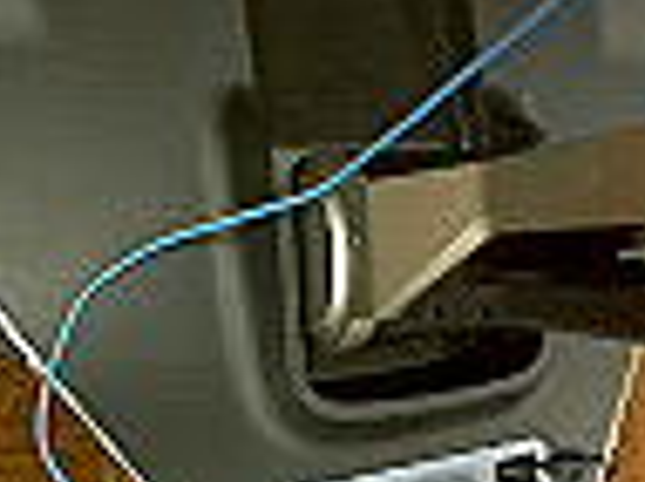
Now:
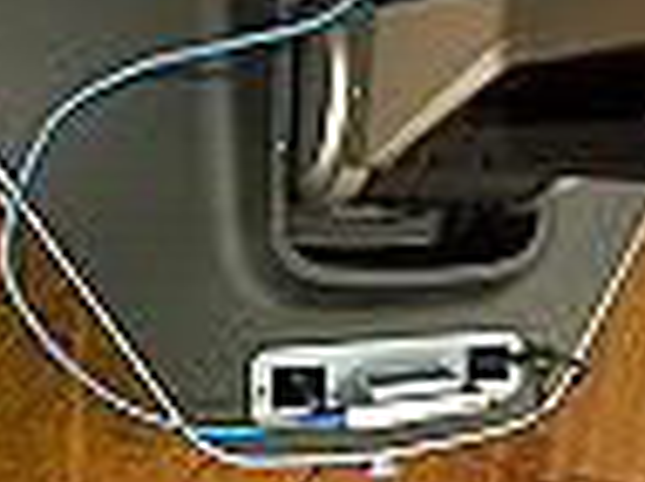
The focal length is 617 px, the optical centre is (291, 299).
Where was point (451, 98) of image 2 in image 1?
[443, 262]
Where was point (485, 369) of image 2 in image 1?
[516, 479]
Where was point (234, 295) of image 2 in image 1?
[261, 442]
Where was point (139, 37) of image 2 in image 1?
[149, 220]
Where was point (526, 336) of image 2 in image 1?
[550, 441]
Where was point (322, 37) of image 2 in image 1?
[320, 205]
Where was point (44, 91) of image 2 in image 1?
[69, 277]
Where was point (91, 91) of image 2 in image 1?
[109, 274]
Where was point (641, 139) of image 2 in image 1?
[625, 304]
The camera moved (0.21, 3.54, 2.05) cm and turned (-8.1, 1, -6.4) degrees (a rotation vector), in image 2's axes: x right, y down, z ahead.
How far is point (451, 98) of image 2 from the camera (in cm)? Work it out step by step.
Same point in image 1: (443, 262)
Lens distortion: small
Corrected for the turn = (443, 262) rotated by (8.1, -1, 6.4) degrees = (442, 191)
Parallax in y = 191 − 98 = 93 px
Pixels from centre = 191 − 299 = -108 px
Depth = (focal length × move down − pixels from centre × move ahead) / parallax = (617 × 3.54 − (-108) × 2.05) / 93 = (2184.18 − (-221.4)) / 93 = 2405.58 / 93 = 25.9 cm
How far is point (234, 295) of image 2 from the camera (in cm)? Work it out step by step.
Same point in image 1: (261, 442)
Lens distortion: small
Corrected for the turn = (261, 442) rotated by (8.1, -1, 6.4) degrees = (240, 348)
Parallax in y = 348 − 295 = 53 px
Pixels from centre = 348 − 299 = 49 px
Depth = (focal length × move down − pixels from centre × move ahead) / parallax = (617 × 3.54 − 49 × 2.05) / 53 = (2184.18 − 100.45) / 53 = 2083.73 / 53 = 39.3 cm
